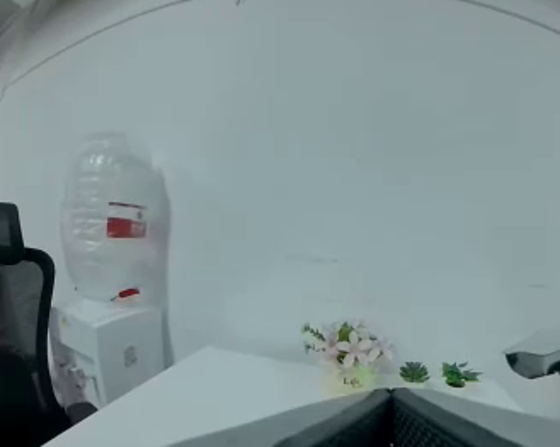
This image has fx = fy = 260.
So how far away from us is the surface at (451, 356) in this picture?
0.583 meters
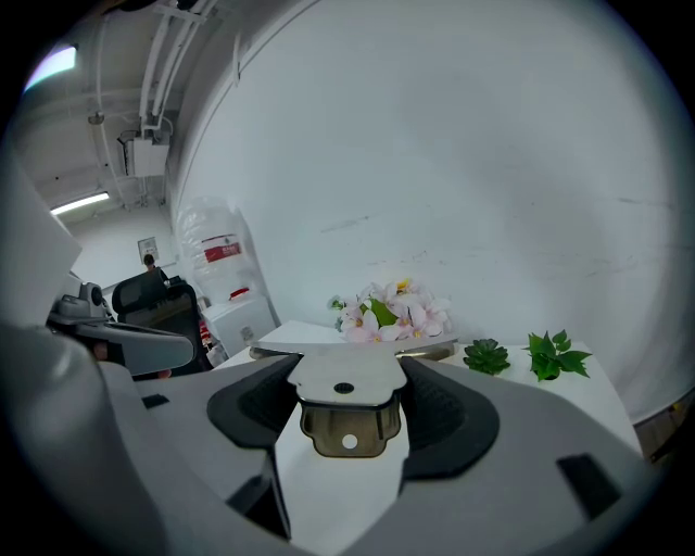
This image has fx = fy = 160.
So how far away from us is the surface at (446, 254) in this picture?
0.327 meters
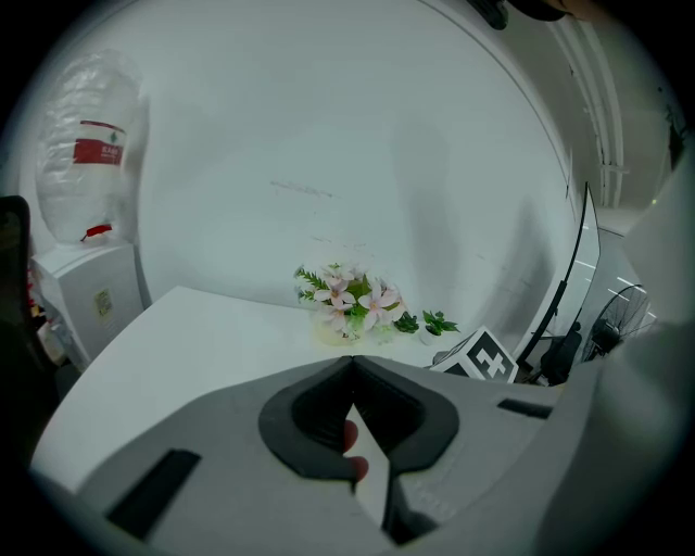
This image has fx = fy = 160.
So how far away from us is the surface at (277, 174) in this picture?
0.343 meters
